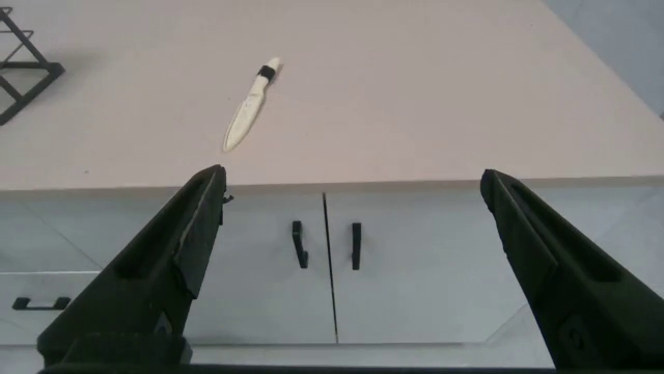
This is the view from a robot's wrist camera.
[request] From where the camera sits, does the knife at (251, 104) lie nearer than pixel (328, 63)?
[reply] yes
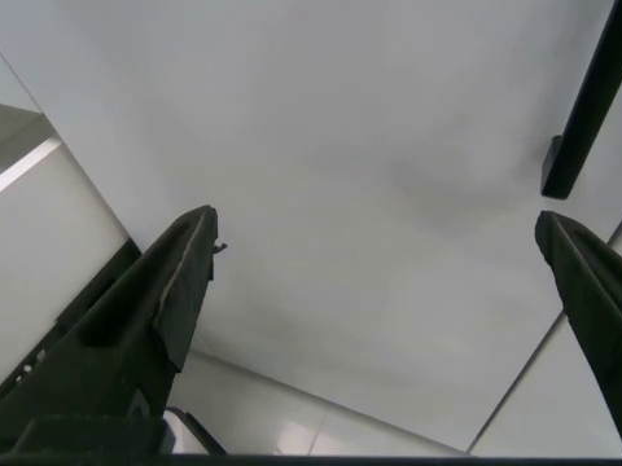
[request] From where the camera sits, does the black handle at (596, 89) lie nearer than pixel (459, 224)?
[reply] yes
